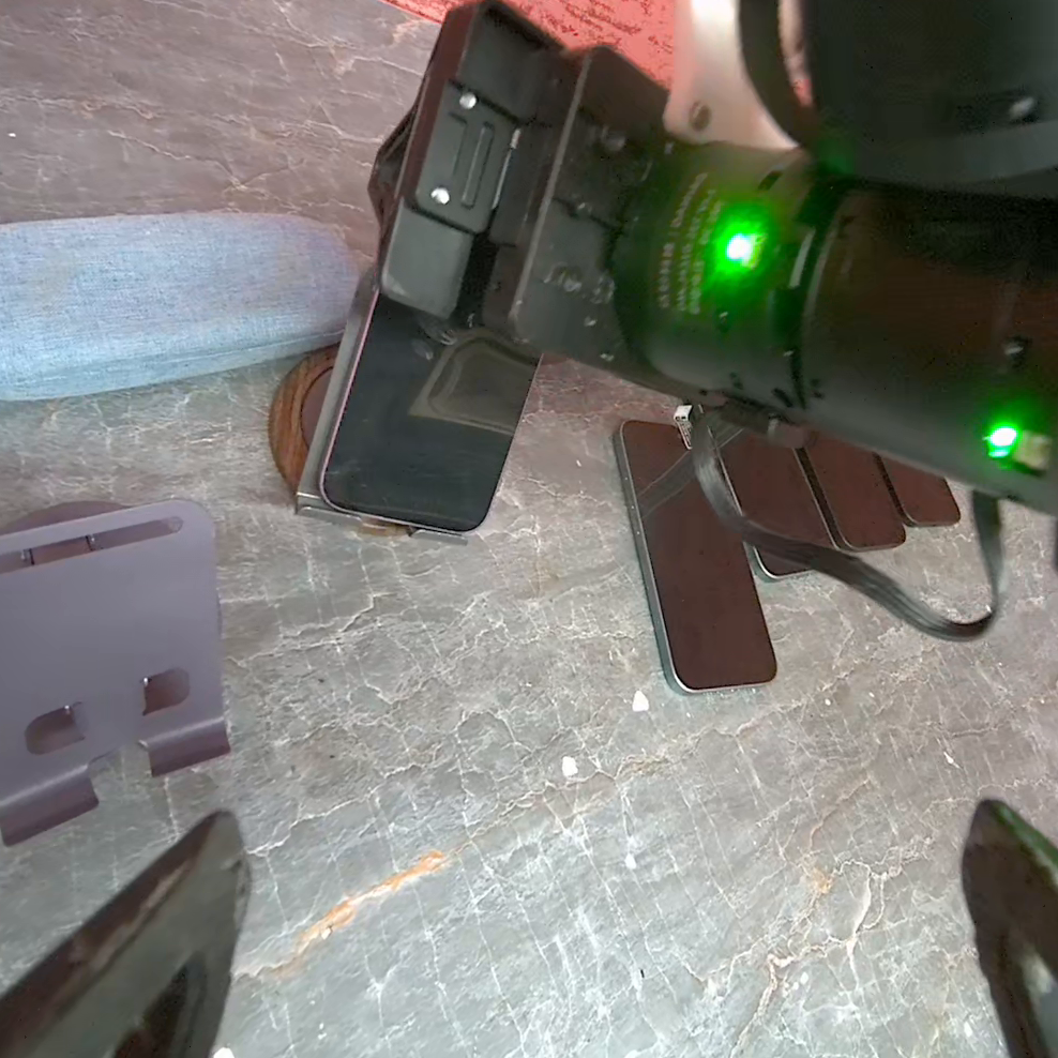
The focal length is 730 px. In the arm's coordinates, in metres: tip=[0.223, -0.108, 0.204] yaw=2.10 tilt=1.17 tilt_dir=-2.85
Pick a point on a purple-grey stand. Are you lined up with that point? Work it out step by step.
Purple-grey stand: pixel (60, 637)
Going straight down, the gripper lands at: (293, 956)
Gap right in the image: about -0.086 m
Gap up in the image: about 0.062 m
Image right, in the arm's axes = (cos(yaw), sin(yaw)) = (cos(2.10), sin(2.10)) = (-0.505, 0.863)
Image up, in the arm's axes = (-sin(yaw), cos(yaw)) = (-0.863, -0.505)
Move = gap right * image right + gap up * image up = -0.086 * (-0.505, 0.863) + 0.062 * (-0.863, -0.505) = (-0.010, -0.106) m
Goal = tip + move = (0.223, -0.108) + (-0.010, -0.106) = (0.213, -0.214) m
Distance to move = sqrt((-0.010)^2 + (-0.106)^2) = 0.106 m
Lined up (within 0.02 m)? 0.106 >= 0.02, so no
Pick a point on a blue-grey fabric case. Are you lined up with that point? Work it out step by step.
Blue-grey fabric case: pixel (109, 302)
Going straight down, the gripper lands at: (293, 956)
Gap right in the image: about -0.119 m
Gap up in the image: about 0.190 m
Image right, in the arm's axes = (cos(yaw), sin(yaw)) = (cos(2.10), sin(2.10)) = (-0.505, 0.863)
Image up, in the arm's axes = (-sin(yaw), cos(yaw)) = (-0.863, -0.505)
Move = gap right * image right + gap up * image up = -0.119 * (-0.505, 0.863) + 0.190 * (-0.863, -0.505) = (-0.104, -0.199) m
Goal = tip + move = (0.223, -0.108) + (-0.104, -0.199) = (0.119, -0.307) m
Distance to move = sqrt((-0.104)^2 + (-0.199)^2) = 0.225 m
Lined up (within 0.02 m)? 0.225 >= 0.02, so no
